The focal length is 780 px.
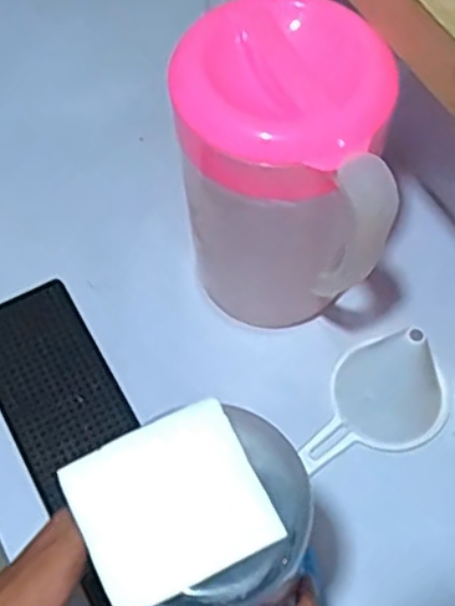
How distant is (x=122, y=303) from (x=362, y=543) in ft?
0.981

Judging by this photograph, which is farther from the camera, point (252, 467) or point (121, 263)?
point (121, 263)

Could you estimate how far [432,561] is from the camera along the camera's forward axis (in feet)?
2.032

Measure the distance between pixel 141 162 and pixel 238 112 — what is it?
11.68 inches

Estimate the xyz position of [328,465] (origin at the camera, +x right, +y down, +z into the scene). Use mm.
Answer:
(86, 137, 649)

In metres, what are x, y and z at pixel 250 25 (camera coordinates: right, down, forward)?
(0.016, -0.183, 0.521)

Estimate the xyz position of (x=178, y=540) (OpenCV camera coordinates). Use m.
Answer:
(-0.023, 0.111, 0.361)

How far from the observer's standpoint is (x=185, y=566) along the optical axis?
35.6cm

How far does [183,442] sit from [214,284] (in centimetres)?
33.1

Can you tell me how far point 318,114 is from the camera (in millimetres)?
511

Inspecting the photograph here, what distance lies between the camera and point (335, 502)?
63.6cm

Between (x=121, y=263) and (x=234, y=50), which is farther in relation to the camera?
(x=121, y=263)

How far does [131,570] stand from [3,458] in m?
0.418

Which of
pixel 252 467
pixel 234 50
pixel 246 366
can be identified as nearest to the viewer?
pixel 252 467

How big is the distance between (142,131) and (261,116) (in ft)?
1.057

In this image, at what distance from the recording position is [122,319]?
71.2 centimetres

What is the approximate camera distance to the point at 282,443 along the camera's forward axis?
384mm

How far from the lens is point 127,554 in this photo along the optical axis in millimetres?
360

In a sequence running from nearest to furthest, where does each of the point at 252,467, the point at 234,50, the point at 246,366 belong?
the point at 252,467 → the point at 234,50 → the point at 246,366

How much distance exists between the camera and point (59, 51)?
90.4 centimetres

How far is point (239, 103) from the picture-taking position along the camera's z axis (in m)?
0.533

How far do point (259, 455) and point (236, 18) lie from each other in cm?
30.4

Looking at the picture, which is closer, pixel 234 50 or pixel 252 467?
pixel 252 467
